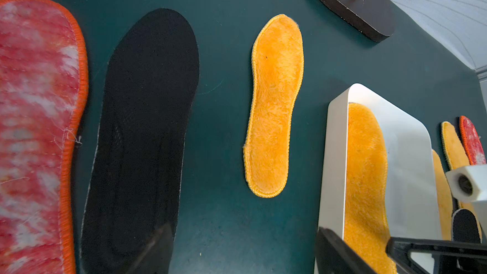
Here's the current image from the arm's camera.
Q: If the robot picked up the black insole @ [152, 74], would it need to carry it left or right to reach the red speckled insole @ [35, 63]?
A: Left.
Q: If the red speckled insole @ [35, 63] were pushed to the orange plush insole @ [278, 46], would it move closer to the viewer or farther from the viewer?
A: Farther.
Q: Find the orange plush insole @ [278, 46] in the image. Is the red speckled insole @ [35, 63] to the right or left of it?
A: Left.
